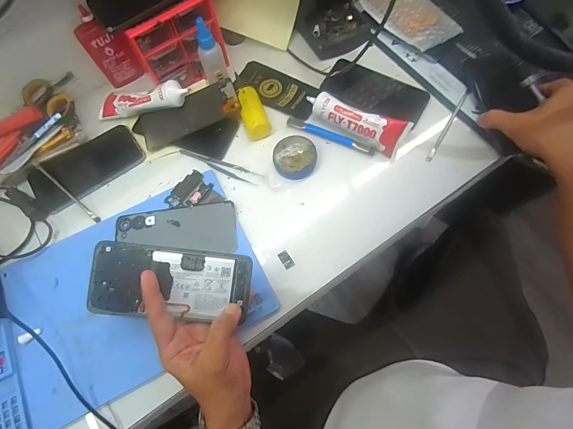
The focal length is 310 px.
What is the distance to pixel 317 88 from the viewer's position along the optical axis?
0.51 m

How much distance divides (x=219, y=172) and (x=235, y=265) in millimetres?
169

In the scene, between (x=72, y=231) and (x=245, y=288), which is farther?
(x=72, y=231)

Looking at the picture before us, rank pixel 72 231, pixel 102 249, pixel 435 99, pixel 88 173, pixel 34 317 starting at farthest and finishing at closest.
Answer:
1. pixel 88 173
2. pixel 435 99
3. pixel 72 231
4. pixel 34 317
5. pixel 102 249

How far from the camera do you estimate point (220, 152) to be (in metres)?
0.47

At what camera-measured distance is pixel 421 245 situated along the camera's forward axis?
3.681 ft

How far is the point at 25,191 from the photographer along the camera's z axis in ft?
1.53

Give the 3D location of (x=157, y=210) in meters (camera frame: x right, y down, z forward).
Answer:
(-0.178, -0.005, 0.436)

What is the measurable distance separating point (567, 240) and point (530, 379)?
9.49 inches

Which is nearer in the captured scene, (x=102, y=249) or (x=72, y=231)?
(x=102, y=249)

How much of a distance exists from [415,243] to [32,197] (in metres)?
1.09

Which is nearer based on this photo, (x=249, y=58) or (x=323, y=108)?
(x=323, y=108)

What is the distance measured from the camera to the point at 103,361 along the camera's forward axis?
1.225ft

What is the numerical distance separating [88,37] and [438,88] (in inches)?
20.80

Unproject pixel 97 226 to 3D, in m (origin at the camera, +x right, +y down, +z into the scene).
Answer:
(-0.262, 0.017, 0.436)

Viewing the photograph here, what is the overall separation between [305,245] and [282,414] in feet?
0.92

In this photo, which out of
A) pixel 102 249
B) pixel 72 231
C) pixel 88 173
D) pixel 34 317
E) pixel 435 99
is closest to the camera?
pixel 102 249

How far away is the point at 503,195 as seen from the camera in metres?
0.74

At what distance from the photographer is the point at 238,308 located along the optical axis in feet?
1.11

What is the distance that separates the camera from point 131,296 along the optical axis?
33.1cm

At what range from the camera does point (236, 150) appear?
1.558 feet

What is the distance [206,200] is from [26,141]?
0.28 meters

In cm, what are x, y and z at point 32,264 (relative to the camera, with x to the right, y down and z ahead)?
(-33.2, 6.5, 41.0)
